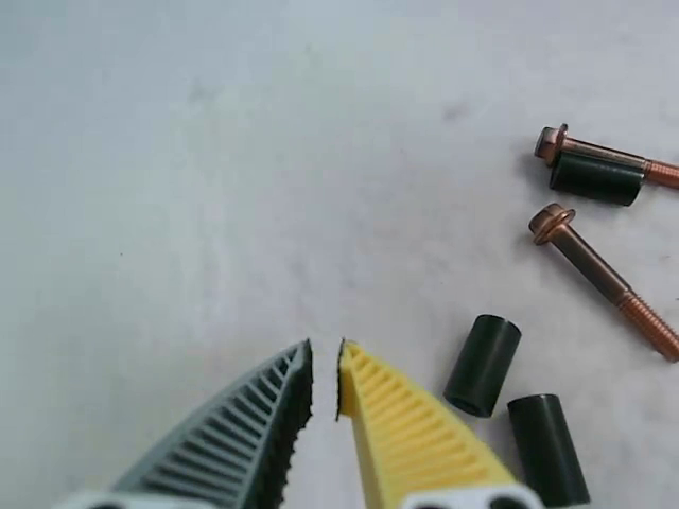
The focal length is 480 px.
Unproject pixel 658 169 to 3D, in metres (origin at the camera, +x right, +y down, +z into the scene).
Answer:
(0.139, -0.038, 0.210)

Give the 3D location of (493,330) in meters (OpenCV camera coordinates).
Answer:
(0.056, 0.028, 0.177)

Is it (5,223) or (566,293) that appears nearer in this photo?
(566,293)

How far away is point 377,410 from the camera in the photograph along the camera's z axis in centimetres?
10.4

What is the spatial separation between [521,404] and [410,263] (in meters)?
0.074

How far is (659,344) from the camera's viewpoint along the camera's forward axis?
0.582ft

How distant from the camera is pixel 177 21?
32.2 centimetres

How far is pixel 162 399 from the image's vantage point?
19.4cm

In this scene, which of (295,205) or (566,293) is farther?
(295,205)

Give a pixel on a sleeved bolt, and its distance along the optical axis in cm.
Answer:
[594,176], 20.7 cm

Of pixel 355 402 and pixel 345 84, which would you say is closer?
pixel 355 402

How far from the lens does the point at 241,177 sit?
0.248 m

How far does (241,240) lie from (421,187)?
0.298 ft

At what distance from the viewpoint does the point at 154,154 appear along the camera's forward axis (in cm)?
26.3

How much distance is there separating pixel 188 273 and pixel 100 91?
0.151 m

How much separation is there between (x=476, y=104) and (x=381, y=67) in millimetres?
61

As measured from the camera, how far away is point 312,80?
0.279 m

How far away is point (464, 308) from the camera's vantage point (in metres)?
0.199
